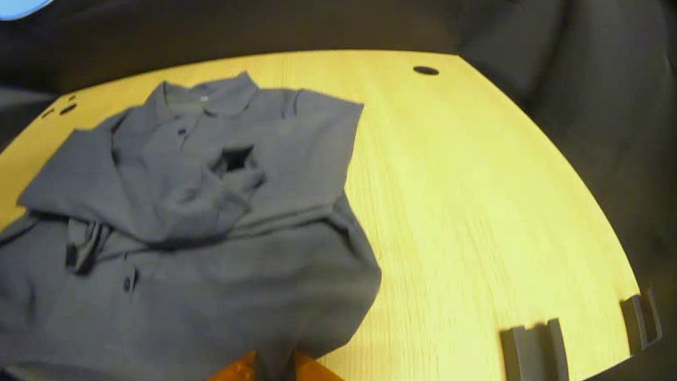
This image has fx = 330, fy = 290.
Q: What's the range from the camera to the point at x=107, y=327? Roughly is fine.
A: I'd say 179 mm.
Q: What's the range from the camera to the point at x=204, y=27? Roughly is fine.
A: I'd say 582 mm.
Q: What's the range from the camera to the point at x=142, y=119? Roughly is fine.
A: I'd say 438 mm.
Q: What's the range from the camera to the point at x=491, y=26? Roughly is fine.
A: I'd say 615 mm.
Q: What's the range from the camera to the point at x=520, y=148? Roughly is fine.
A: I'd say 406 mm.
Q: What's the range from the camera to the point at x=437, y=243? Roughly is fine.
A: I'd say 287 mm.
Q: what is distance of the point at x=500, y=109 to the camera
Roughly is fine.
A: 492 mm or so.
